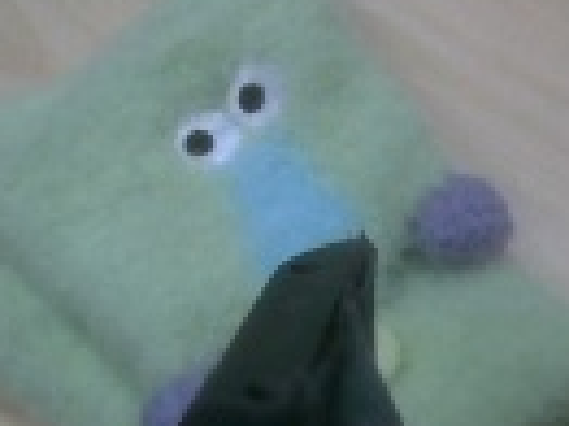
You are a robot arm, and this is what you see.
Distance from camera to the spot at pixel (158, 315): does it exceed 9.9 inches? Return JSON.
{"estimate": false}

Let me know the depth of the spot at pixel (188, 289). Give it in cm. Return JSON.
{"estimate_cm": 14.6}

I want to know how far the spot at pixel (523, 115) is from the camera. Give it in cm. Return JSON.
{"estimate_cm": 16.7}

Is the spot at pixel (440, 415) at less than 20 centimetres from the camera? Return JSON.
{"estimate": true}

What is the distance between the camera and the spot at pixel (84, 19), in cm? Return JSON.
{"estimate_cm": 20.3}

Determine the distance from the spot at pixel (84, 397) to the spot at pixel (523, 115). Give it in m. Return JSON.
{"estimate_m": 0.089}

